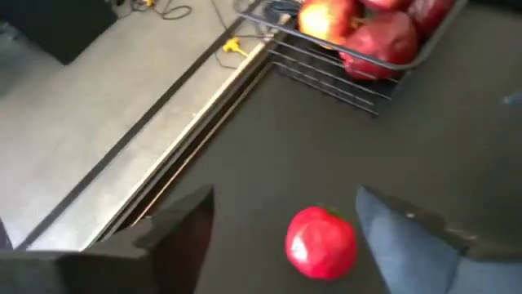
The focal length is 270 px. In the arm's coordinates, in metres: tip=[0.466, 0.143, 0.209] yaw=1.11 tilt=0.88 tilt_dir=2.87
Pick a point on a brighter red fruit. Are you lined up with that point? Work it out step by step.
Brighter red fruit: at (320, 244)
Where the gripper would land if lowered straight down: (312, 248)
Offset right in the image ~ 0.007 m
Offset up in the image ~ 0.004 m
Image right, in the arm's axes = (cos(yaw), sin(yaw)) = (cos(1.11), sin(1.11)) = (0.445, 0.896)
Image up, in the arm's axes = (-sin(yaw), cos(yaw)) = (-0.896, 0.445)
Move = offset right * image right + offset up * image up = 0.007 * (0.445, 0.896) + 0.004 * (-0.896, 0.445) = (0.000, 0.008) m
Target = tip + move = (0.466, 0.143) + (0.000, 0.008) = (0.466, 0.151) m
Length of the move = sqrt(0.000**2 + 0.008**2) = 0.008 m
Lined up (within 0.02 m)? 0.008 < 0.02, so yes
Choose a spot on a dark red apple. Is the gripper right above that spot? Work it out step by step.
Dark red apple: at (383, 40)
Where the gripper would land if lowered straight down: (312, 248)
Offset right in the image ~ 0.104 m
Offset up in the image ~ 0.220 m
Image right, in the arm's axes = (cos(yaw), sin(yaw)) = (cos(1.11), sin(1.11)) = (0.445, 0.896)
Image up, in the arm's axes = (-sin(yaw), cos(yaw)) = (-0.896, 0.445)
Move = offset right * image right + offset up * image up = 0.104 * (0.445, 0.896) + 0.220 * (-0.896, 0.445) = (-0.151, 0.191) m
Target = tip + move = (0.466, 0.143) + (-0.151, 0.191) = (0.315, 0.334) m
Length of the move = sqrt((-0.151)**2 + 0.191**2) = 0.243 m
Lined up (within 0.02 m)? 0.243 >= 0.02, so no
